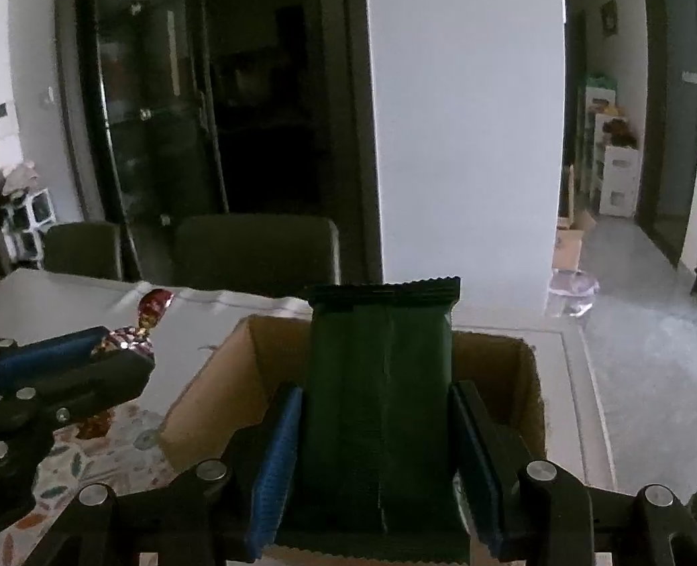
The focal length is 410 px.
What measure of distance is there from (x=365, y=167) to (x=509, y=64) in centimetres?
56.9

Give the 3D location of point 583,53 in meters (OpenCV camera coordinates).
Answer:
(2.338, -2.336, 3.210)

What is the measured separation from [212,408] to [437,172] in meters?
1.132

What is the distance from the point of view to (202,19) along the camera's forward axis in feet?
4.341

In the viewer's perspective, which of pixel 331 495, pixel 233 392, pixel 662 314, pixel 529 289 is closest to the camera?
pixel 331 495

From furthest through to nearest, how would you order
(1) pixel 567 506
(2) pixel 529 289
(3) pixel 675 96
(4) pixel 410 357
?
(3) pixel 675 96 → (2) pixel 529 289 → (4) pixel 410 357 → (1) pixel 567 506

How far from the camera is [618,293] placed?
188.7 cm

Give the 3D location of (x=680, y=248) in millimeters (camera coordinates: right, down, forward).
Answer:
(2131, -222, 2033)

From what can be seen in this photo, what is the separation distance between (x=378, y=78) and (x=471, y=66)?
287 mm

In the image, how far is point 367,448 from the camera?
104 mm

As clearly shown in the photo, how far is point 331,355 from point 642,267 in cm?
269.8

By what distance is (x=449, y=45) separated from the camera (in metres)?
1.059

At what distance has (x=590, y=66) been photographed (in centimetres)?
324.0

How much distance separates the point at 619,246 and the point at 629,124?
4.104 feet

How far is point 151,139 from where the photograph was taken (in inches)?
65.11

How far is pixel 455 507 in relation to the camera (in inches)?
3.62

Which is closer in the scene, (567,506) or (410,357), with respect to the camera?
(567,506)

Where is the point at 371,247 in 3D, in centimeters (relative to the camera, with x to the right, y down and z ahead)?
(8.3, -12.7, 146.4)

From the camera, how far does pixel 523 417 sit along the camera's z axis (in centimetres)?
26.0

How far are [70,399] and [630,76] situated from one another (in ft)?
12.835

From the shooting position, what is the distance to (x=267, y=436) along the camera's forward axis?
3.63 inches

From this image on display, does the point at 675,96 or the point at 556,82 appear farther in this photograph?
the point at 675,96

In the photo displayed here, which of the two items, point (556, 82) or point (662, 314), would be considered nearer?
point (556, 82)
